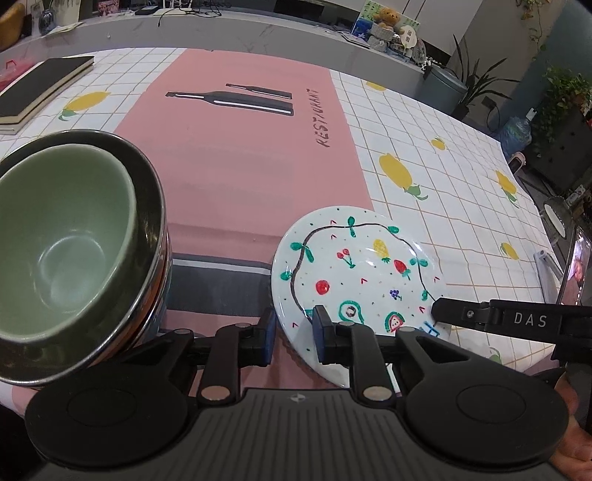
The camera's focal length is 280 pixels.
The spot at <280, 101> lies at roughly 35cm from the camera.
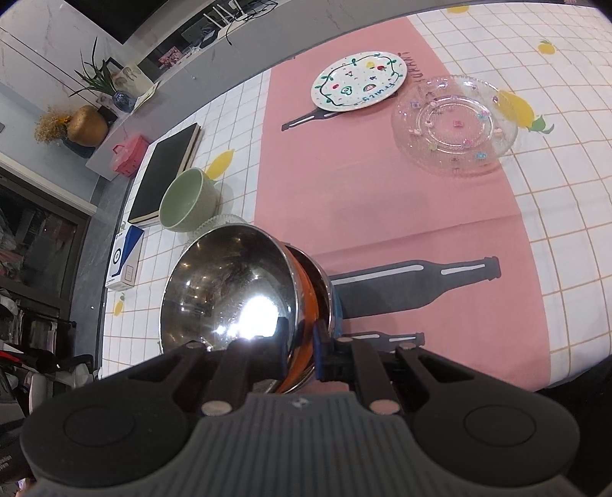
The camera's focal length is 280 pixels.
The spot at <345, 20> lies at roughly 103cm from the camera.
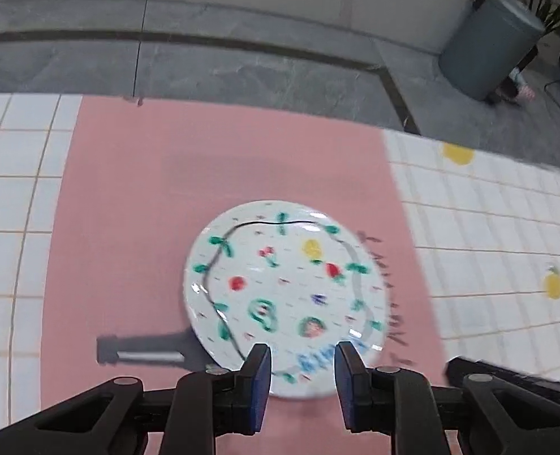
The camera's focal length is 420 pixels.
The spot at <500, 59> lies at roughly 124cm from the camera.
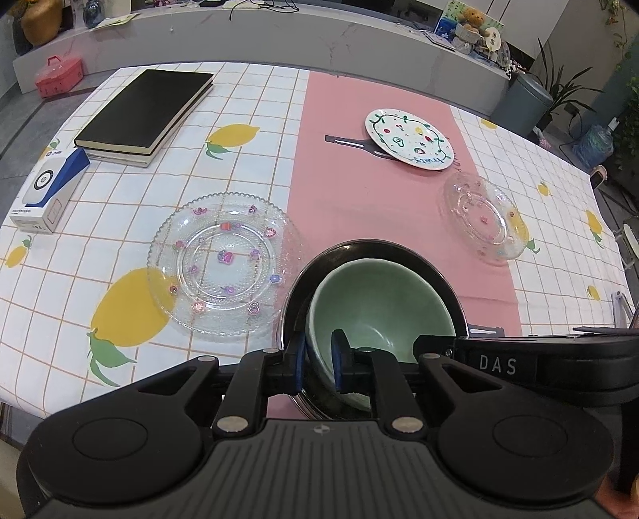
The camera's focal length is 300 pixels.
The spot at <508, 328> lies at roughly 30cm from the camera.
